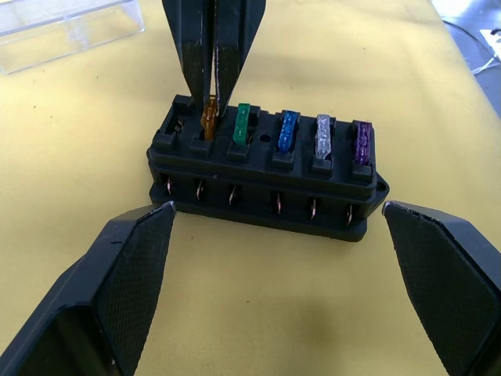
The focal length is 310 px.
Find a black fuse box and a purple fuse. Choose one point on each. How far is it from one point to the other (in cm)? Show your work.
Black fuse box: pixel (254, 184), depth ~ 12.2 cm
Purple fuse: pixel (364, 128), depth ~ 12.7 cm
Difference across the image ~ 5.1 cm
Depth difference = 12.7 - 12.2 = 0.5 cm
Straight-line distance = sqrt(difference across the image**2 + depth difference**2) = sqrt(5.1**2 + 0.5**2) = 5.1 cm
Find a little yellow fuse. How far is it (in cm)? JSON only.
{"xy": [244, 107], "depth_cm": 12.6}
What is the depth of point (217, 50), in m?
0.107
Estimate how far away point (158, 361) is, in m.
0.103
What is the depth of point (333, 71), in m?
0.201
